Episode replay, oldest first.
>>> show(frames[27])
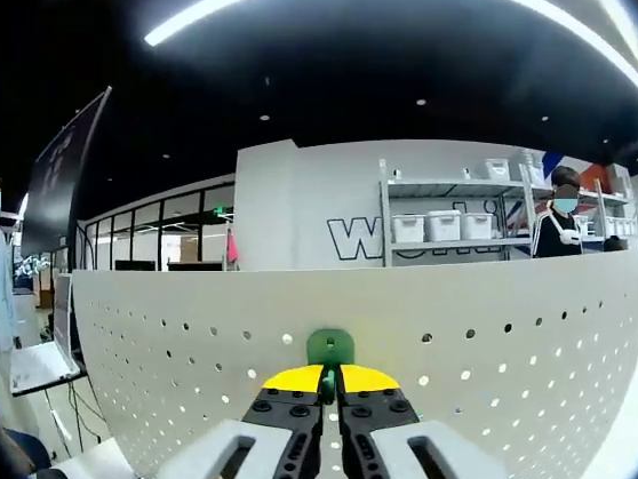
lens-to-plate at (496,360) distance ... 9.7 centimetres
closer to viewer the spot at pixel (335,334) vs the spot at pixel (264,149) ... the spot at pixel (335,334)
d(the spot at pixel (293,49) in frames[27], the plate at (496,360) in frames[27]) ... 217.7 centimetres
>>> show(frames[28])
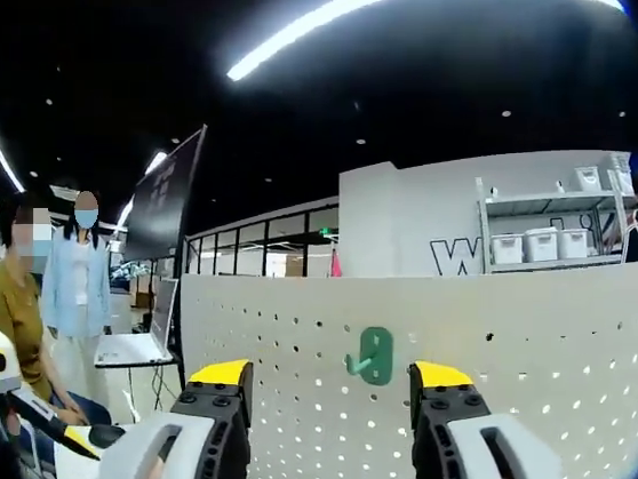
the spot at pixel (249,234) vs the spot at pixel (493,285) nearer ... the spot at pixel (493,285)
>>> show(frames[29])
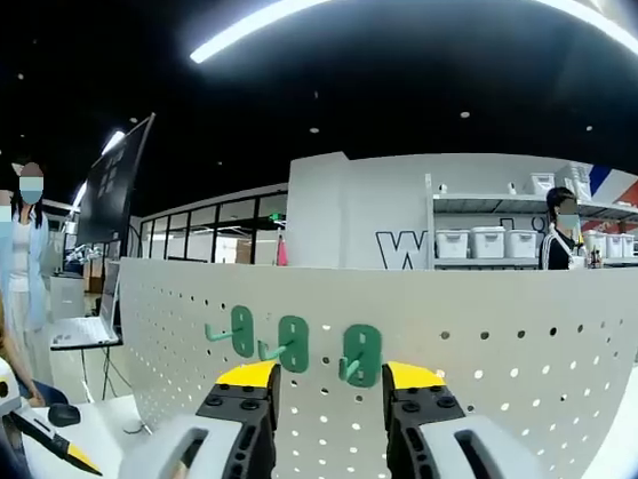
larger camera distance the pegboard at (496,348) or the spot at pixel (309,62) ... the spot at pixel (309,62)
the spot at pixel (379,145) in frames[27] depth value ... 265.3 centimetres
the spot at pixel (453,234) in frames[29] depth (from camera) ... 178.0 centimetres
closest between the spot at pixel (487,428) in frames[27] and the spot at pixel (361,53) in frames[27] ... the spot at pixel (487,428) in frames[27]
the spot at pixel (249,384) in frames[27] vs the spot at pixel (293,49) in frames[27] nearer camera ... the spot at pixel (249,384) in frames[27]
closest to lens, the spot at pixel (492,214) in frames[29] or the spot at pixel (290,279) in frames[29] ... the spot at pixel (290,279) in frames[29]
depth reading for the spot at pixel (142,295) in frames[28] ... 361.6 centimetres
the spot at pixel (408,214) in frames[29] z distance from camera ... 254.8 centimetres
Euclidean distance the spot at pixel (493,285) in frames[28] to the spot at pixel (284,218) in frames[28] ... 443.4 centimetres
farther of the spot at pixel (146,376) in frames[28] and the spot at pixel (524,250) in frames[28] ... the spot at pixel (146,376) in frames[28]
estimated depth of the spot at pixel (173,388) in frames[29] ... 23.6 centimetres
